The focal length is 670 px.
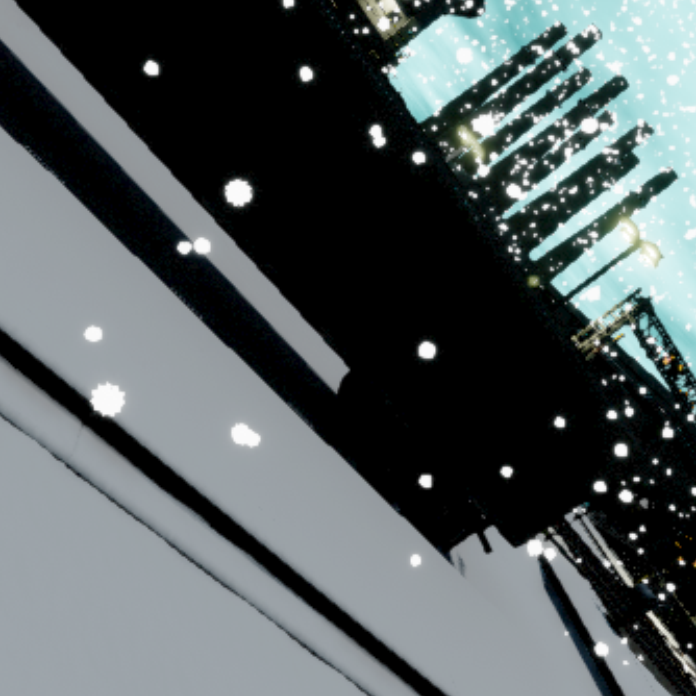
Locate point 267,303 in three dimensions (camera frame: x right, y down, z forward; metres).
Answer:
(-1.58, -0.96, 13.20)

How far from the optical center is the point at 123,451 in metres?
5.30

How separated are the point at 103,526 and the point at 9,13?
9937 mm

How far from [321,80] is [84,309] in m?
4.18

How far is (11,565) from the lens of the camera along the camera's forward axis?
3911 mm

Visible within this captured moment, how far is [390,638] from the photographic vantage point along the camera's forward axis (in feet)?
22.7

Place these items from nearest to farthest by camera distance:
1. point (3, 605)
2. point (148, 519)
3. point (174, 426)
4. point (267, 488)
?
point (3, 605), point (148, 519), point (174, 426), point (267, 488)

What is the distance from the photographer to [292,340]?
1303 centimetres

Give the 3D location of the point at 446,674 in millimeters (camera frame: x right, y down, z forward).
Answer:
(1062, 3401, 7659)

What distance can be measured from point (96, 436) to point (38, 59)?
27.0 feet

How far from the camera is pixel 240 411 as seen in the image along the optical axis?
288 inches

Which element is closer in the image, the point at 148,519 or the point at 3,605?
the point at 3,605

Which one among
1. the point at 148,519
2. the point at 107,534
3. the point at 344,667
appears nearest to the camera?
the point at 107,534

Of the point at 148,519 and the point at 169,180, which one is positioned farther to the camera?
the point at 169,180

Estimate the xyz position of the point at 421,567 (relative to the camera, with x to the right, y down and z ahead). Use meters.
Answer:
(0.99, 2.84, 9.34)

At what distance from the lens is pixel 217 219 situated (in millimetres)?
8552

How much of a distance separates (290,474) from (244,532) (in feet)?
5.19

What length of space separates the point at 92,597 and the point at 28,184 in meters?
3.94

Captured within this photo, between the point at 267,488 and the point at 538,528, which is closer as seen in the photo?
the point at 267,488

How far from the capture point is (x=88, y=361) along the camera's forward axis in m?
5.30

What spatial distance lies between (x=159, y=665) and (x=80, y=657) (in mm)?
632

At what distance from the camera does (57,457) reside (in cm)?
475

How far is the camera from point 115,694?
403 cm
